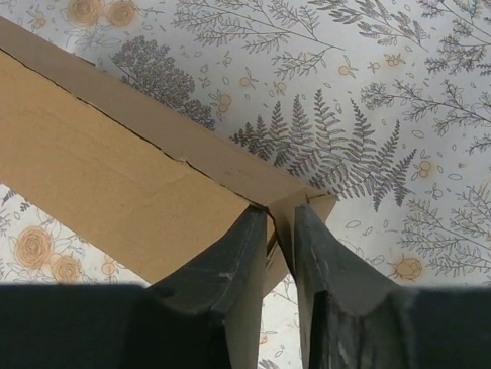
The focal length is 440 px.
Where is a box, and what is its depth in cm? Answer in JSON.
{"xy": [148, 184], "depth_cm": 19.5}
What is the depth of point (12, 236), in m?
0.414
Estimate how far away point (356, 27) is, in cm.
38.4
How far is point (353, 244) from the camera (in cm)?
36.0
